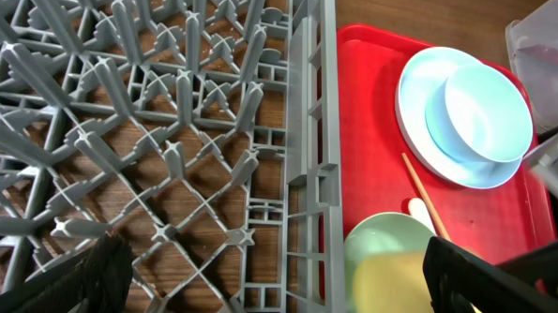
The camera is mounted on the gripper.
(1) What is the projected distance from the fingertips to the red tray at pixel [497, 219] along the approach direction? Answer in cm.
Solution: The red tray at pixel [497, 219]: 21.2 cm.
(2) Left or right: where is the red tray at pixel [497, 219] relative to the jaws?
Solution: My answer: right.
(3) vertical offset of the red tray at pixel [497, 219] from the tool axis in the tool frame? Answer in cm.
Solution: Shift 16.4 cm down.
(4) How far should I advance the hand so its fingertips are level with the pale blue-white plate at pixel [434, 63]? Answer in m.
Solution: 0.326 m along the approach axis.
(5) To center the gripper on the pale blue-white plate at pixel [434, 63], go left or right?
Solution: Right, no doubt.
